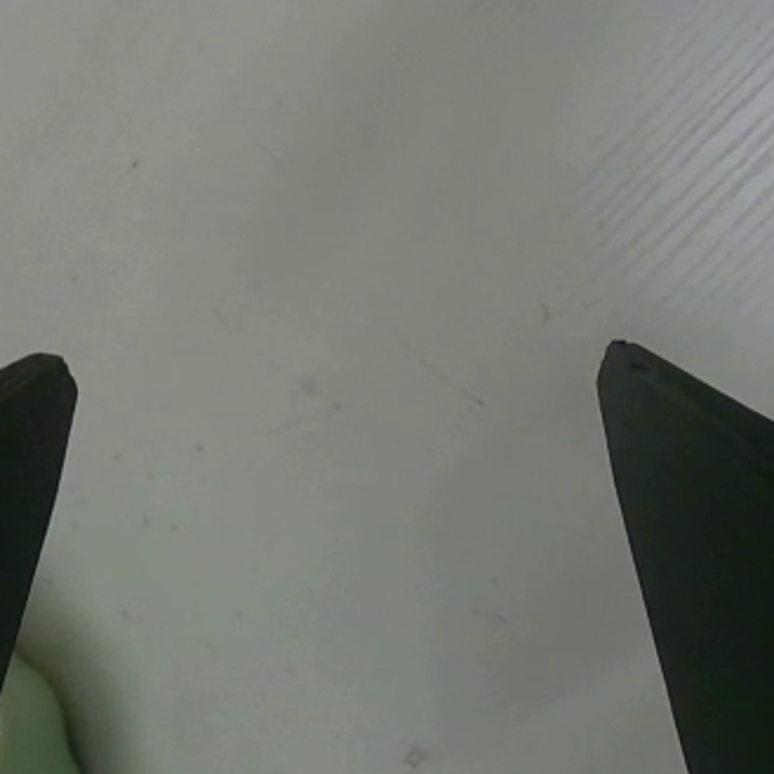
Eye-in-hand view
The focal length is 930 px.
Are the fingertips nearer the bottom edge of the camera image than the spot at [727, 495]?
no

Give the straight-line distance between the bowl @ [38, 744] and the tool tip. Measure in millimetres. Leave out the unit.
309

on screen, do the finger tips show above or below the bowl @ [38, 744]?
above

